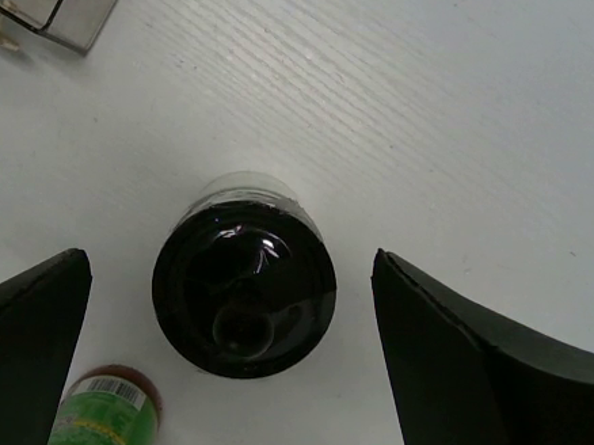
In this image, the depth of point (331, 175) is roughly 28.2 centimetres.
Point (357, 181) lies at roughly 28.3 centimetres from the camera.
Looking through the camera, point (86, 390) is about 25.9 centimetres away.
